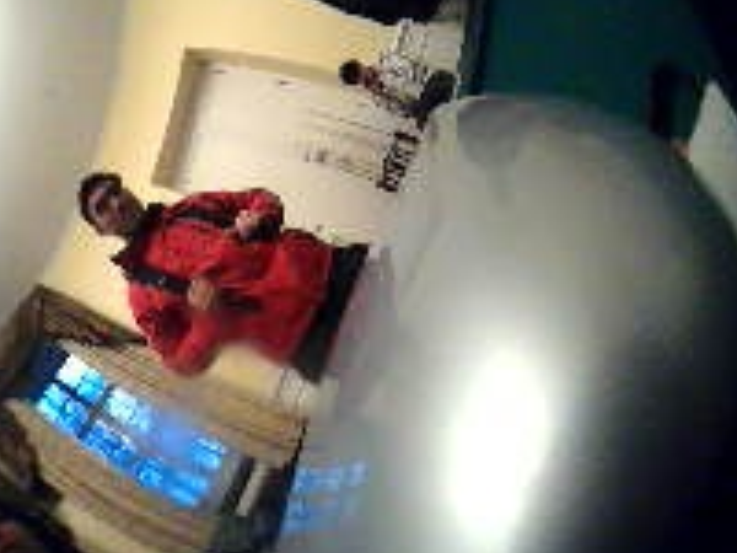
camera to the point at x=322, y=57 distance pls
1.92 m
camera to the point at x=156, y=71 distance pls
1.76 m
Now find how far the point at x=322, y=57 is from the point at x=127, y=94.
1.99 m
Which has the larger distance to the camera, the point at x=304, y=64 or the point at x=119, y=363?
the point at x=304, y=64
